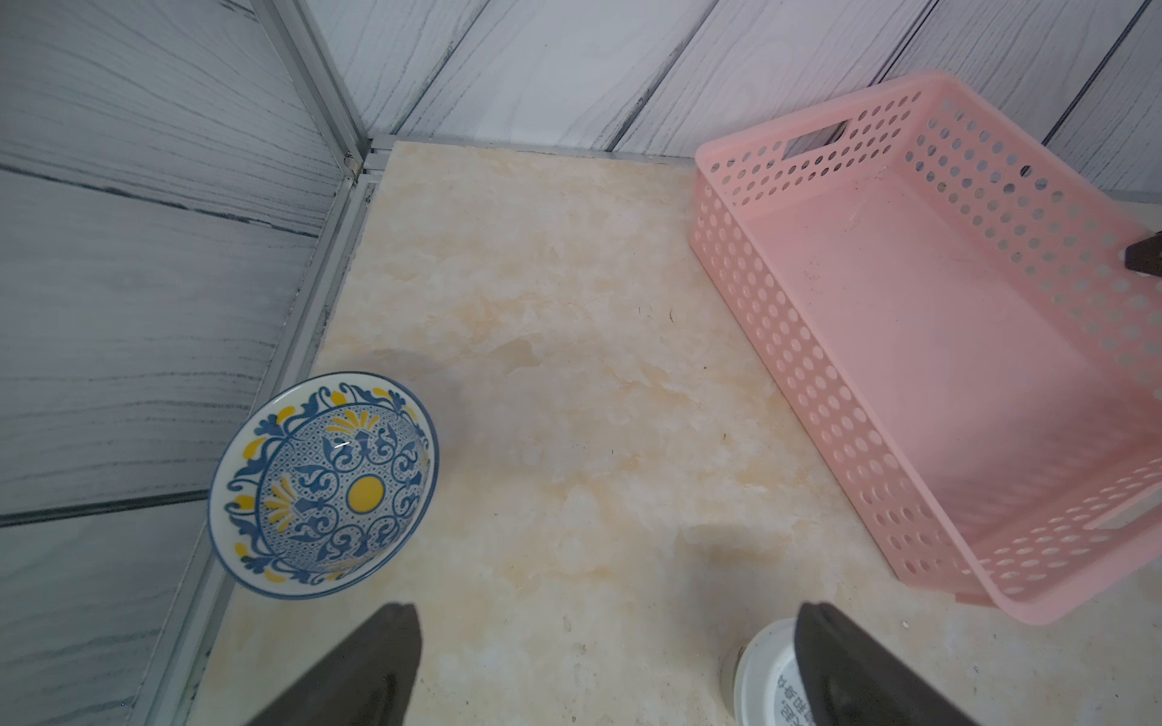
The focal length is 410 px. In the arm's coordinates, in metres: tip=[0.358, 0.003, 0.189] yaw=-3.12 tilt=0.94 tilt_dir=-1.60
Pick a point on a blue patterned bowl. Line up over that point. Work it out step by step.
Blue patterned bowl: at (324, 480)
Where the gripper would land: (574, 607)
Error right in the image ≈ -0.164 m
Error up in the image ≈ 0.069 m
Image right, in the arm's axes = (cos(yaw), sin(yaw)) = (cos(-3.12), sin(-3.12)) = (-1.000, -0.022)
Image up, in the arm's axes = (-sin(yaw), cos(yaw)) = (0.022, -1.000)
Move = error right × image right + error up × image up = -0.164 × (-1.000, -0.022) + 0.069 × (0.022, -1.000) = (0.166, -0.065) m
New position = tip + move = (0.358, 0.003) + (0.166, -0.065) = (0.524, -0.062) m
Length of the move = √(0.166² + (-0.065)²) = 0.178 m
Lined up before the move (within 0.02 m)? 0.178 ≥ 0.02, so no
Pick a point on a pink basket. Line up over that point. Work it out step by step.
Pink basket: at (946, 316)
Where the gripper would land: (574, 607)
Error right in the image ≈ 0.319 m
Error up in the image ≈ 0.209 m
Image right, in the arm's axes = (cos(yaw), sin(yaw)) = (cos(-3.12), sin(-3.12)) = (-1.000, -0.022)
Image up, in the arm's axes = (-sin(yaw), cos(yaw)) = (0.022, -1.000)
Move = error right × image right + error up × image up = 0.319 × (-1.000, -0.022) + 0.209 × (0.022, -1.000) = (-0.314, -0.216) m
New position = tip + move = (0.358, 0.003) + (-0.314, -0.216) = (0.044, -0.213) m
Length of the move = √((-0.314)² + (-0.216)²) = 0.381 m
Lined up before the move (within 0.02 m)? 0.381 ≥ 0.02, so no
